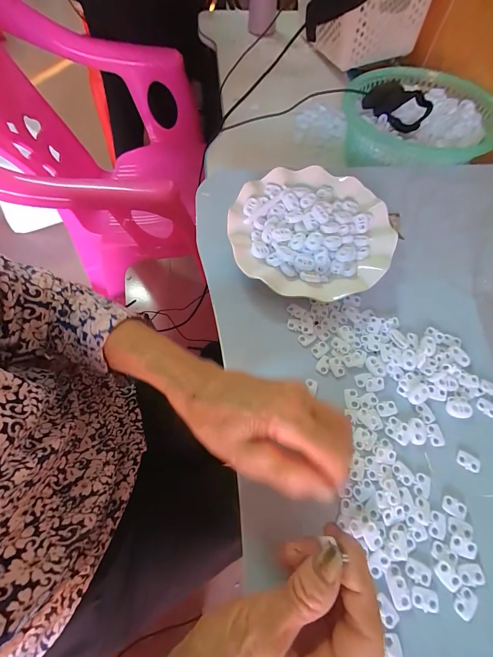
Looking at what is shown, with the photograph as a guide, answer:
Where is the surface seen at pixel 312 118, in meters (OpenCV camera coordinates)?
(0.136, -0.430, 0.582)

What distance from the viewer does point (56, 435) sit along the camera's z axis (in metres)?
0.26

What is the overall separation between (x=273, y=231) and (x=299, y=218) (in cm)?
3.6

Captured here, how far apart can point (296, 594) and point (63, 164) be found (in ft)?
3.18

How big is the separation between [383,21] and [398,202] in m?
0.50

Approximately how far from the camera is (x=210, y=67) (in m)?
0.96

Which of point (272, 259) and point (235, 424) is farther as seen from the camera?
point (272, 259)

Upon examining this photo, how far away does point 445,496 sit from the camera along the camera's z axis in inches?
9.13

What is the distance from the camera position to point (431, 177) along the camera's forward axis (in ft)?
1.31

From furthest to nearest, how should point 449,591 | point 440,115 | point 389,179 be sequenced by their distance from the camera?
point 440,115 > point 389,179 > point 449,591

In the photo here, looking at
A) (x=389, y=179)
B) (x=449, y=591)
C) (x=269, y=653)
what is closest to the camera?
(x=269, y=653)

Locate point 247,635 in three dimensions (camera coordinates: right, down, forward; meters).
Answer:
(0.000, 0.155, 0.144)

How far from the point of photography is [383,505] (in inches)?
8.84

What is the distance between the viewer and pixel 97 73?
1182 mm

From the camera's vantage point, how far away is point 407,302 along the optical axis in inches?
12.14

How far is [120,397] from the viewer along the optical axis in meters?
0.38

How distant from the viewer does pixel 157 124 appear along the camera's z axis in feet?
2.92

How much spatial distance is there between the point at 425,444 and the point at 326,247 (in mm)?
208

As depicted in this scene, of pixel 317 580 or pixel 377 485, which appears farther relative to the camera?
pixel 377 485

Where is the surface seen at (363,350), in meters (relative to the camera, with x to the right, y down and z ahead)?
(0.117, 0.022, 0.283)

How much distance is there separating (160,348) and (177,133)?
0.93m

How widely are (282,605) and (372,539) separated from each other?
100 mm

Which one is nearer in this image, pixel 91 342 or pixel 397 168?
pixel 91 342
